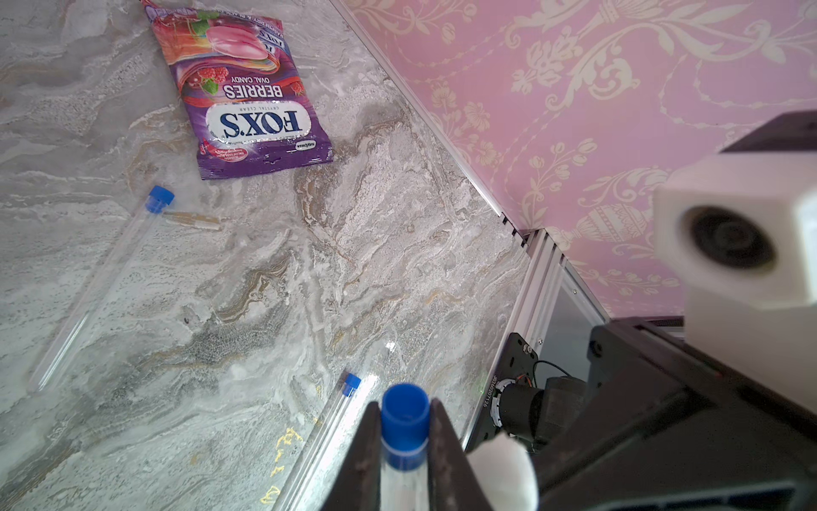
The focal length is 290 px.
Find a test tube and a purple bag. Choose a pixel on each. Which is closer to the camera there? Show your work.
Test tube: pixel (69, 339), depth: about 21.4 cm
Purple bag: pixel (259, 132), depth: about 28.7 cm
Compare the depths: 21.4 < 28.7
Closer: test tube
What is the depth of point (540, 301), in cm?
52.3
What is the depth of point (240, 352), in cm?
26.9
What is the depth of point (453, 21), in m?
0.407
